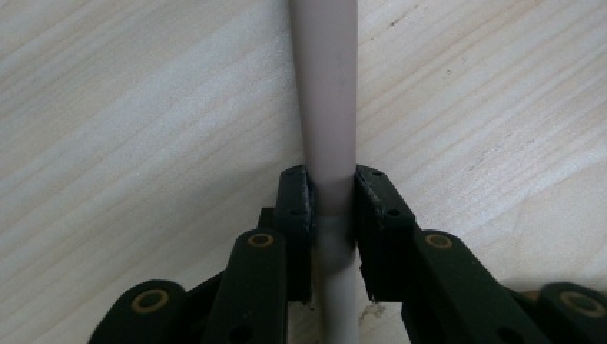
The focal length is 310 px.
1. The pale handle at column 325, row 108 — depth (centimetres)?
approx. 8.1 cm
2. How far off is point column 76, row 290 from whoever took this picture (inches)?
approx. 4.3 in
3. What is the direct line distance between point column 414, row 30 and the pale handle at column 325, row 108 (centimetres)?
approx. 5.7 cm
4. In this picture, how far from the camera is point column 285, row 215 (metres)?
approx. 0.072 m
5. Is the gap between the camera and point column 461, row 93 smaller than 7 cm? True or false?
false
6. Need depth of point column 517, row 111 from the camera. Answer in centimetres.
approx. 11.4 cm
